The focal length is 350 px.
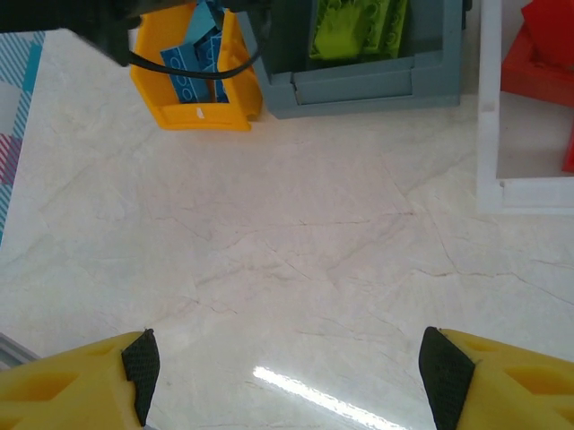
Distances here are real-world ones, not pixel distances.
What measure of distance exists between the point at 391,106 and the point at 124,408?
10.07 inches

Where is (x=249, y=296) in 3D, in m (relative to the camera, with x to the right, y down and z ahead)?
(-0.033, 0.080, 0.350)

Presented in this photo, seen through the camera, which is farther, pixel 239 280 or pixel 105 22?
pixel 239 280

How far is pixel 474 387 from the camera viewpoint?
68 mm

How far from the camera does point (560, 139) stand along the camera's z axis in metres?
0.247

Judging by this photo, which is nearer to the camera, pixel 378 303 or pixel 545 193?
pixel 545 193

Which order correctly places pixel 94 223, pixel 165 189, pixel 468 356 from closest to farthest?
pixel 468 356, pixel 165 189, pixel 94 223

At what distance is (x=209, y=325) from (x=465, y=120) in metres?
0.307

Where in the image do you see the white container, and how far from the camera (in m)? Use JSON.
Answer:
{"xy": [489, 134], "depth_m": 0.201}

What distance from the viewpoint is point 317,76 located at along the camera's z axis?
275 mm

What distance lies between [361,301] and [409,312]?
39 mm

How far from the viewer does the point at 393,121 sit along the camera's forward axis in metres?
0.304

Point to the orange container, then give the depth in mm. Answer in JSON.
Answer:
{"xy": [193, 113], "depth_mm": 357}

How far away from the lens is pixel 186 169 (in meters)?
0.407

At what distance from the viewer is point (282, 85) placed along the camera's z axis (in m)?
0.286

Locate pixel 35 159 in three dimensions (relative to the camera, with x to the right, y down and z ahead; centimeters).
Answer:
(-39.4, -9.0, 55.6)

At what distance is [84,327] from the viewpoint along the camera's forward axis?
458 millimetres

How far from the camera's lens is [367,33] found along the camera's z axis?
0.286 metres

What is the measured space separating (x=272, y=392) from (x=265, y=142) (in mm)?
243
